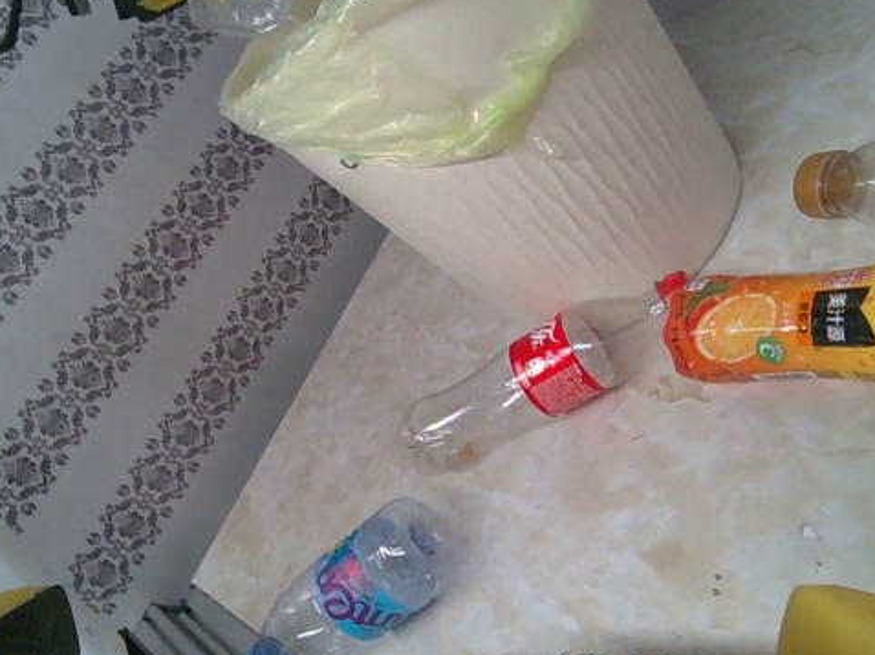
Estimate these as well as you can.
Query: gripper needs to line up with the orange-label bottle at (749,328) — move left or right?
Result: Right
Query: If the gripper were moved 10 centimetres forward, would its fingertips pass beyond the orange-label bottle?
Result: Nope
